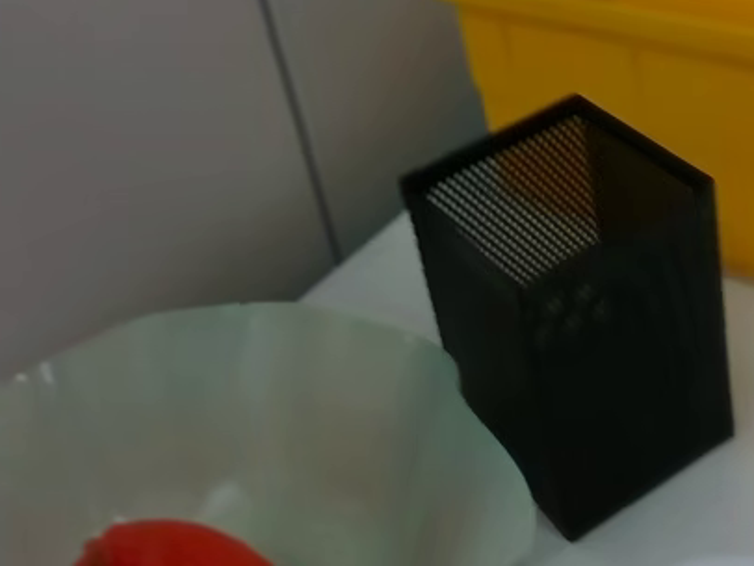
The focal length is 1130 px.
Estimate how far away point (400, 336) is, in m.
0.38
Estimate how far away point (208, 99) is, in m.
0.47
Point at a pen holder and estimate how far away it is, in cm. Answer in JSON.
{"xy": [565, 232], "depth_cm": 40.5}
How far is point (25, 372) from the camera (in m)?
0.40
